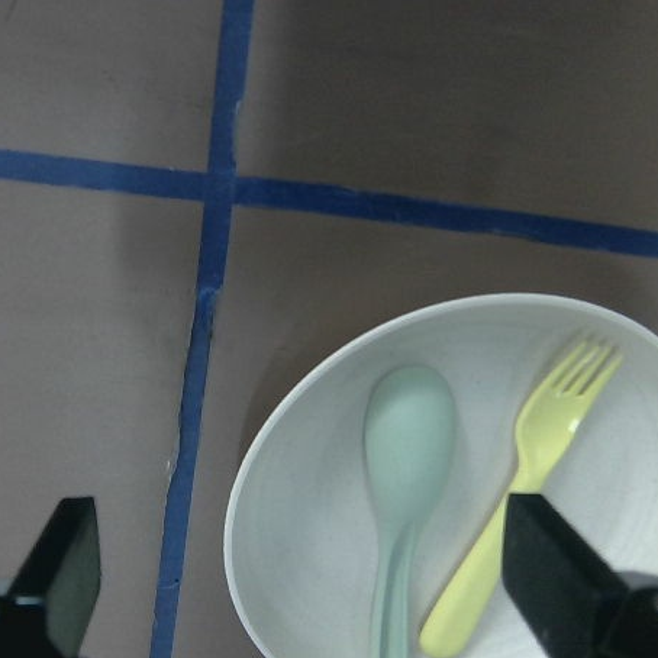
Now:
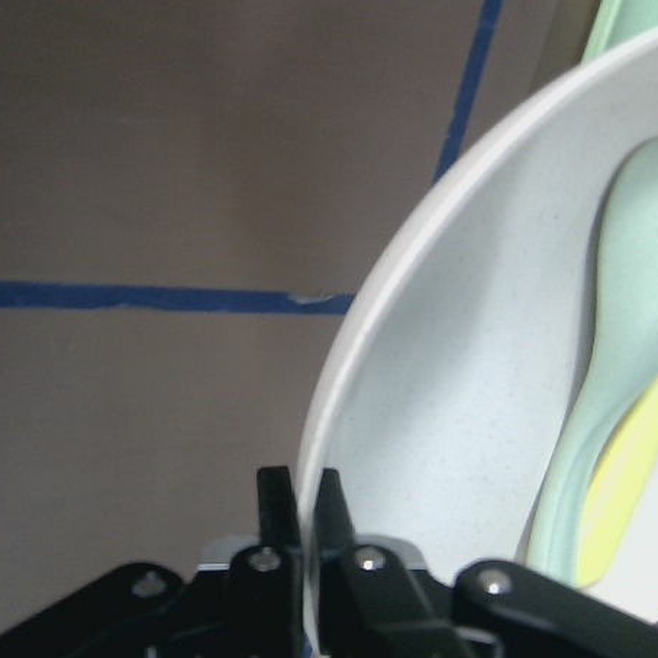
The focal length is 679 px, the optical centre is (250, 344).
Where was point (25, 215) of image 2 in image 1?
[416, 126]
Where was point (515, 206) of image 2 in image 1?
out of view
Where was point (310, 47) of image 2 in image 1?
out of view
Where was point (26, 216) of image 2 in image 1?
[417, 128]
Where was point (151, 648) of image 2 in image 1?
on the gripper
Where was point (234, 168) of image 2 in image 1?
[636, 83]
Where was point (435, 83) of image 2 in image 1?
out of view
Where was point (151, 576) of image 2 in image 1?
on the gripper
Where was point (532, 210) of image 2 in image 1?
out of view
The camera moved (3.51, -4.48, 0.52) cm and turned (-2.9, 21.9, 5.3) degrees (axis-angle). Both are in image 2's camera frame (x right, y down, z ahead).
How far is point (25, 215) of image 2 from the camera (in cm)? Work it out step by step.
In image 1: (416, 126)
Lens distortion: small
With the camera's turn undone = (416, 126) rotated by (2.9, -21.9, -5.3) degrees = (131, 88)
Shift in y = 88 - 215 = -127 px
Pixels from centre = 88 - 344 = -256 px
Depth = (focal length * move down - pixels from centre * move ahead) / shift = (679 * (-4.48) - (-256) * 0.52) / (-127) = (-3041.92 - (-133.12)) / (-127) = -2908.8 / (-127) = 22.9 cm
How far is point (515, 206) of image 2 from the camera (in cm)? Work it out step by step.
In image 1: out of view, so can't triangulate
Depth: about 15.4 cm
